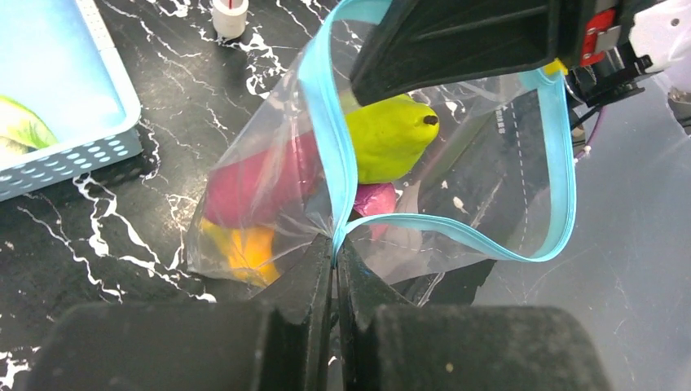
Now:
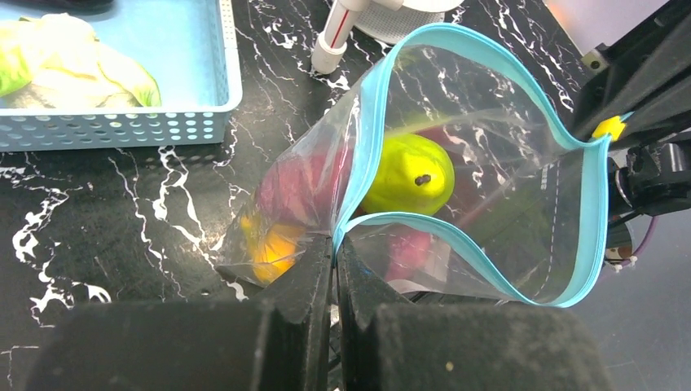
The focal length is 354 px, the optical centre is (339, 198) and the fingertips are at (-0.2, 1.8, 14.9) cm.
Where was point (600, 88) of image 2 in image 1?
[529, 17]
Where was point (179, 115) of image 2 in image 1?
[76, 148]
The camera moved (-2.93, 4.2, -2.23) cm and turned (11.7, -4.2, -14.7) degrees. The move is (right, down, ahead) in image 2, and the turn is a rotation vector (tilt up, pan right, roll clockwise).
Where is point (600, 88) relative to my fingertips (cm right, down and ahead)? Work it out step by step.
Same point in image 1: (529, 17)
Lens distortion: small
With the camera's turn undone = (529, 17) rotated by (-11.7, 4.2, 14.7) degrees = (580, 148)
Parallax in y = 148 - 88 = 60 px
Pixels from centre = 148 - 198 = -50 px
Depth = (focal length × move down - pixels from centre × move ahead) / parallax = (354 × 4.2 - (-50) × (-2.23)) / 60 = (1486.8 - 111.5) / 60 = 1375.3 / 60 = 22.9 cm
Right of the camera ≈ 17.2 cm
Down from the camera ≈ -7.3 cm
From the fingertips = (right, down, depth) - fingertips = (17.2, -7.3, 22.9) - (-0.2, 1.8, 14.9) = (17.4, -9.1, 8.0) cm
Between the fingers? no
